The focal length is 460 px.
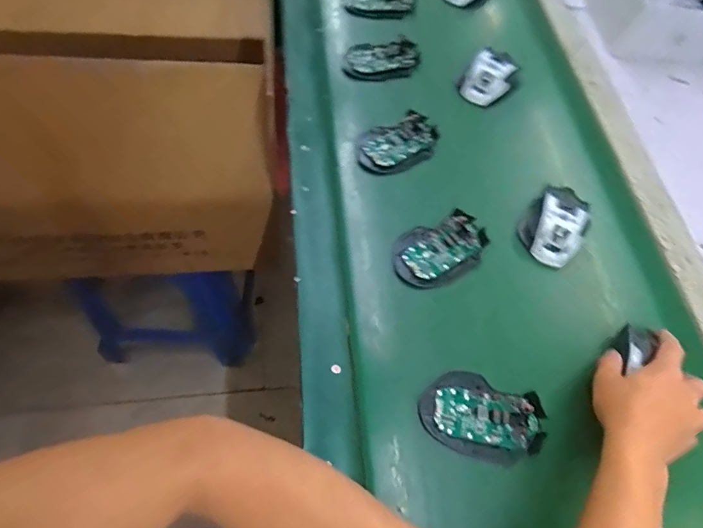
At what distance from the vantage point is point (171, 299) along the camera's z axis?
3.416ft

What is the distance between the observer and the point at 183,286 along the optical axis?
1035 mm

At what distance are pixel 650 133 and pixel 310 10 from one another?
1.810 ft

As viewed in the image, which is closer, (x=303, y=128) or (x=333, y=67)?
(x=303, y=128)

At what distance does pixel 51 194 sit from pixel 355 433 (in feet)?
1.67

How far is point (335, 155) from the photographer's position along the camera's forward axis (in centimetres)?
58.0

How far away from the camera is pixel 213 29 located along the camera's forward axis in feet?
3.27

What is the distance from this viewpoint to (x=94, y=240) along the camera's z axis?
687 mm

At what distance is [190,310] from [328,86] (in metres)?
0.64

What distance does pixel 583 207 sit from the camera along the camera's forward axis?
1.775 ft

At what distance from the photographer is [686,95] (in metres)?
0.73

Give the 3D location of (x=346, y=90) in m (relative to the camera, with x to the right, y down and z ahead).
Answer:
(-0.007, -0.242, 0.645)

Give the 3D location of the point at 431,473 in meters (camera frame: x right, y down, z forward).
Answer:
(0.078, 0.204, 0.439)

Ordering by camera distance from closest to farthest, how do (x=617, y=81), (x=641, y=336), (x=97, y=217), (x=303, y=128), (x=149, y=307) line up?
(x=641, y=336)
(x=303, y=128)
(x=97, y=217)
(x=617, y=81)
(x=149, y=307)

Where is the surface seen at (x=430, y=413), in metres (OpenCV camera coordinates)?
(0.074, 0.141, 0.425)

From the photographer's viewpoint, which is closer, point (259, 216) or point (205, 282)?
point (259, 216)

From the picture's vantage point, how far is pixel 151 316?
1.05 metres

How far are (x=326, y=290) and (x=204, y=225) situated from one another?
314mm

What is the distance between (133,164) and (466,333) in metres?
0.48

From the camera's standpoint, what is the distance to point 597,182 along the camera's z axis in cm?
60.0

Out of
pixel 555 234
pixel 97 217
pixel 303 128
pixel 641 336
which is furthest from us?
pixel 97 217

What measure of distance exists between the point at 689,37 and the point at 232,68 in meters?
0.74

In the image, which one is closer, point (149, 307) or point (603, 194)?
point (603, 194)
